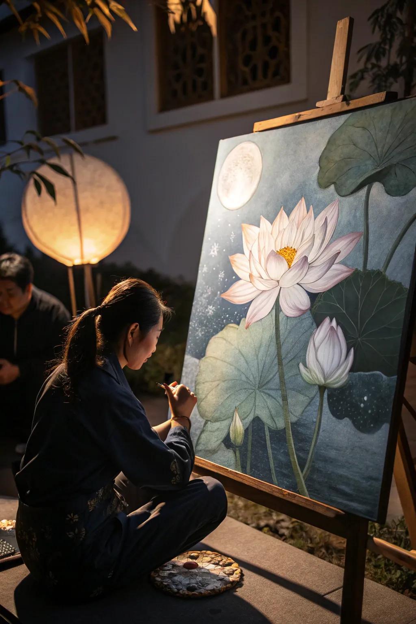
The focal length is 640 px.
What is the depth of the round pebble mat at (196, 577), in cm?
213.9
